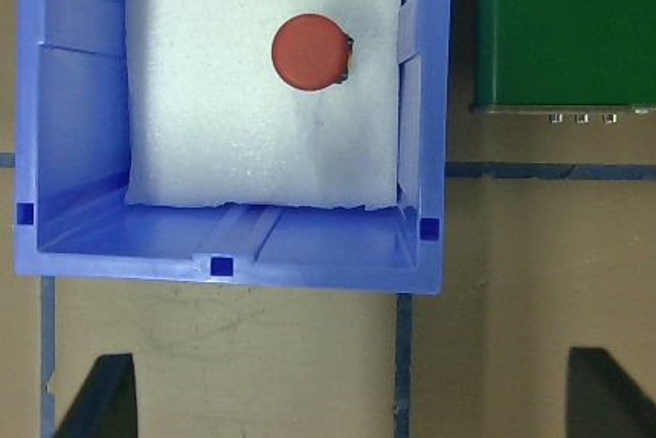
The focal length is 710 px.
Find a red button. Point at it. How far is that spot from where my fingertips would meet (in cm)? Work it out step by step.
Where the fingertips would meet: pixel (345, 369), depth ≈ 16.0 cm
Red button: pixel (311, 48), depth ≈ 34.9 cm
Ahead = object depth - fingertip depth = 34.9 - 16.0 = 18.9 cm
Right of the fingertips ≈ -0.2 cm
Down from the fingertips ≈ -9.1 cm
Distance = √(ahead² + right² + down²) = √(18.9² + (-0.2)² + (-9.1)²) = 21.0 cm
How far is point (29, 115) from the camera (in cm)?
33.4
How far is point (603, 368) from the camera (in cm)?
13.4
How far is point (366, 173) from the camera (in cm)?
42.7
